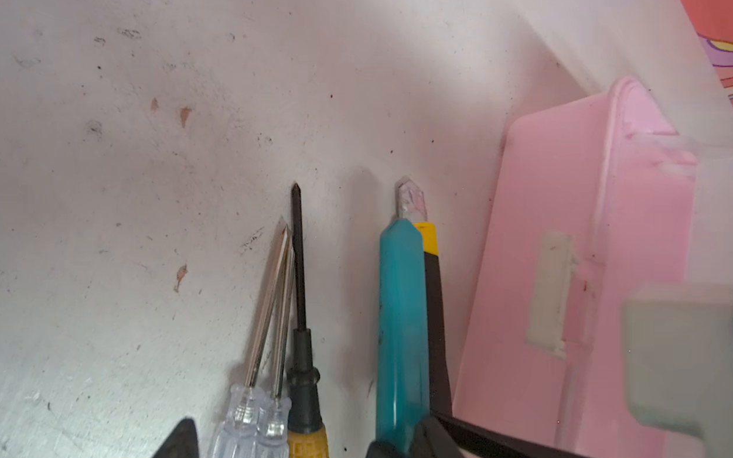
I want the one farther from the camera, the point at <454, 112> or the point at <186, 115>. the point at <454, 112>
Nearer to camera: the point at <697, 421>, or the point at <658, 87>? the point at <697, 421>
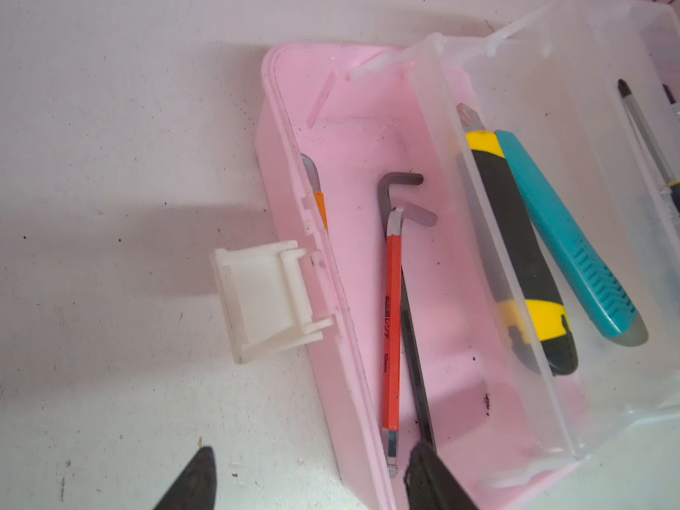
I want the one farther from the camera, the point at <292, 161> or the point at <430, 356>. the point at <430, 356>
Nearer to camera: the point at <310, 15>, or the point at <209, 393>? the point at <209, 393>
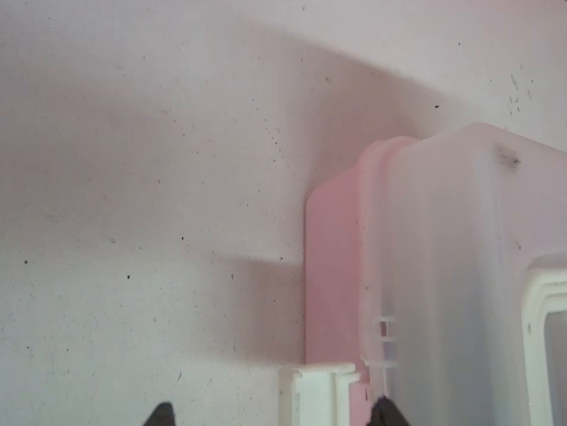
I want the one farther from the camera, the point at <185, 6> or the point at <550, 142>. the point at <550, 142>
Nearer to camera: the point at <415, 2>, or the point at <159, 256>? the point at <159, 256>
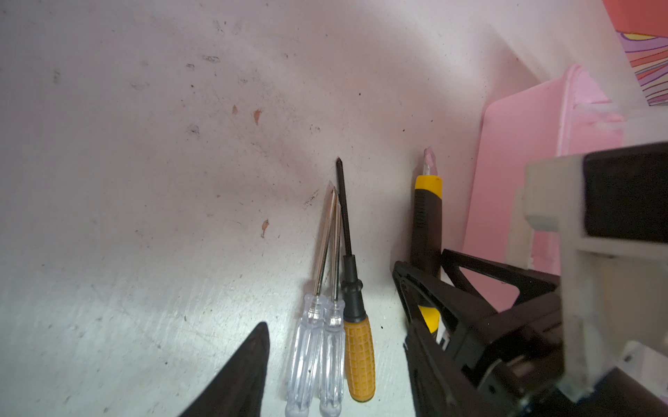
I want the one farther from the camera, the point at <238, 172> or the point at <601, 175>. the point at <238, 172>
Nearer to camera: the point at <195, 336>, or the point at <518, 131>? the point at <195, 336>
